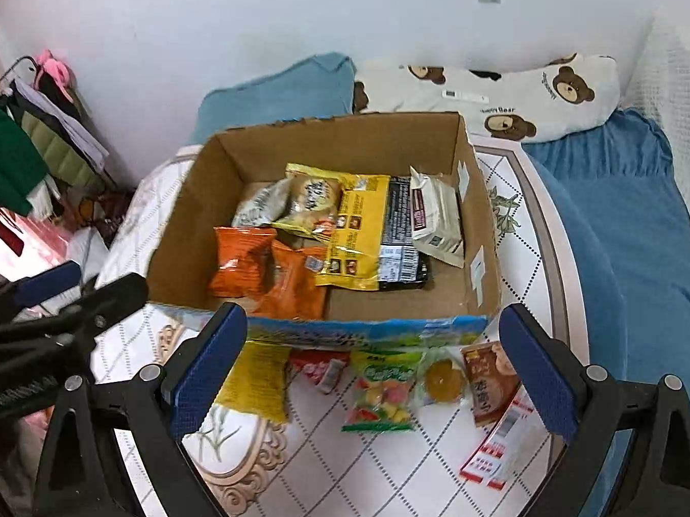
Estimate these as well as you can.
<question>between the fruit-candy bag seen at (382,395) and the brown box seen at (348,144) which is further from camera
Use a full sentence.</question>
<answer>Depth comparison of the fruit-candy bag seen at (382,395) and the brown box seen at (348,144): the farther is the brown box.</answer>
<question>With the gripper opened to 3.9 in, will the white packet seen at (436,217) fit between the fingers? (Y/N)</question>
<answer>Y</answer>
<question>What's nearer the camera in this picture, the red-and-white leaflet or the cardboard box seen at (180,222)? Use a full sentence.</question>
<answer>Of the two, the red-and-white leaflet and the cardboard box seen at (180,222), the one nearest the camera is the red-and-white leaflet.</answer>
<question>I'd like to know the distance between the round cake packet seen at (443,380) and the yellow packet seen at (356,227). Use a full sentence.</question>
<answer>The distance from the round cake packet seen at (443,380) to the yellow packet seen at (356,227) is 7.3 in.</answer>
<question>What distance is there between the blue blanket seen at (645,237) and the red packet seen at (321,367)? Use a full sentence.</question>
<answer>In the real scene, the blue blanket and the red packet seen at (321,367) are separated by 34.2 in, point to point.</answer>
